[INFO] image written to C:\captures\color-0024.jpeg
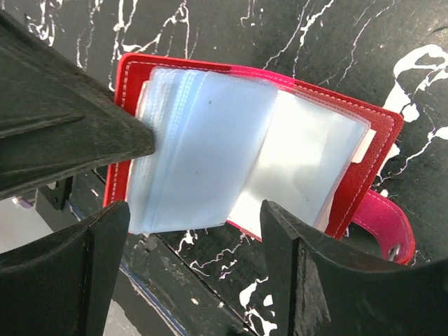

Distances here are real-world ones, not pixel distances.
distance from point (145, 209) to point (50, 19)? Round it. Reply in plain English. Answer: roughly 25 cm
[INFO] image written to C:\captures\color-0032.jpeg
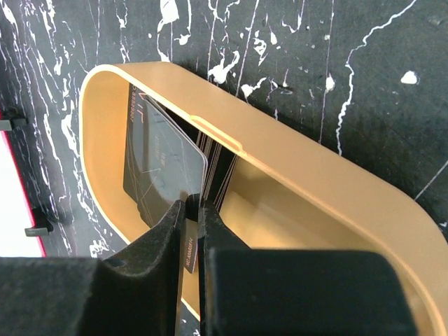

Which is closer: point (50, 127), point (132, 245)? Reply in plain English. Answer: Point (132, 245) is nearer.
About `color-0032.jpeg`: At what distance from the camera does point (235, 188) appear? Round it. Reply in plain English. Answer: The camera is 17 cm from point (235, 188).
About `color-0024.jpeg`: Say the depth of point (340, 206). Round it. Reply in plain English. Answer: About 16 cm.
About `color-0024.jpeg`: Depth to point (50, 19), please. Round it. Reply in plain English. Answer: About 29 cm.
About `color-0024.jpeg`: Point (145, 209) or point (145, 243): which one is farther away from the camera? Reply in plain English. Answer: Probably point (145, 243).
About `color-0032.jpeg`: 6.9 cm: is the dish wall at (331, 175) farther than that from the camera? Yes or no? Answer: yes
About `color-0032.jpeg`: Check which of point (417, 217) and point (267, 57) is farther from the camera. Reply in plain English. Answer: Point (267, 57) is deeper.
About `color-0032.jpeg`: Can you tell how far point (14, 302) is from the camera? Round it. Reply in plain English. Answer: It's roughly 3 cm from the lens.
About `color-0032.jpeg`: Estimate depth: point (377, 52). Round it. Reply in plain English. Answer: Estimated at 11 cm.
